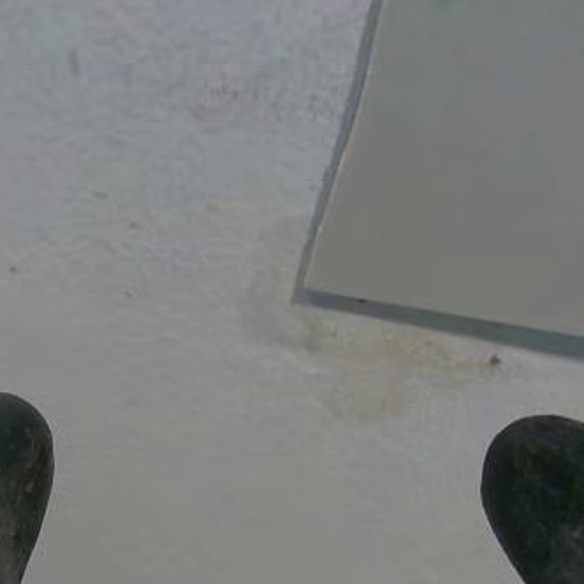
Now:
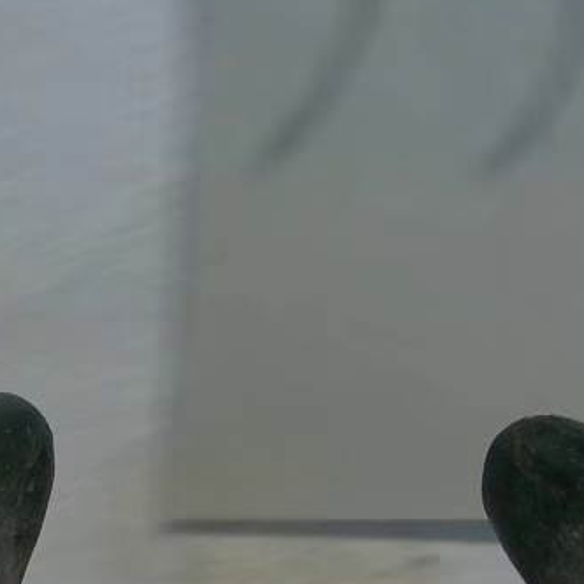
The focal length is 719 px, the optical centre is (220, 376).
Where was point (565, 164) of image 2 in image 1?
out of view
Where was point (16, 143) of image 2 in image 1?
out of view
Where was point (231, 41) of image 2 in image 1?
out of view
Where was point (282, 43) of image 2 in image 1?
out of view
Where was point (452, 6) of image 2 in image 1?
out of view
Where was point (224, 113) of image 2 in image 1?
out of view
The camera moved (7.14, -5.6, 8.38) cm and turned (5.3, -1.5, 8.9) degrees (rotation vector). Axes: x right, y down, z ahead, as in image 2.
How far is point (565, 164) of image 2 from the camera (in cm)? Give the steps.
In image 1: out of view, so can't triangulate
Estimated depth ~ 17.5 cm
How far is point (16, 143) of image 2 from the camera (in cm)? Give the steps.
In image 1: out of view, so can't triangulate
Estimated depth ~ 16.1 cm
